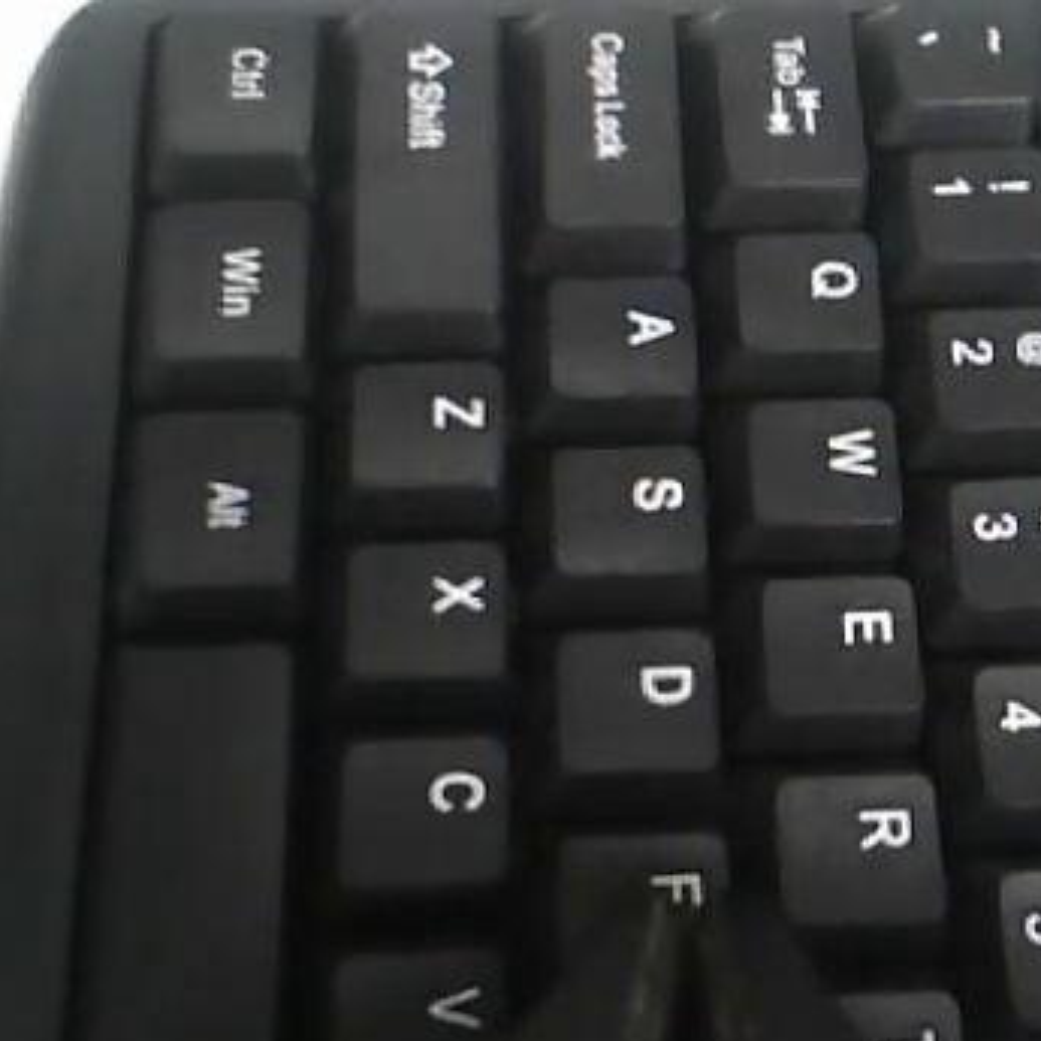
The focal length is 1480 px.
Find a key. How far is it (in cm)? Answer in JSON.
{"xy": [227, 270], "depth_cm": 14.9}
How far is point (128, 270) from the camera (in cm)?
15.2
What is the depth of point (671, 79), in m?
0.16
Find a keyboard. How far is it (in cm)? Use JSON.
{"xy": [556, 454], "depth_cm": 14.3}
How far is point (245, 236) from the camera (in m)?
0.15
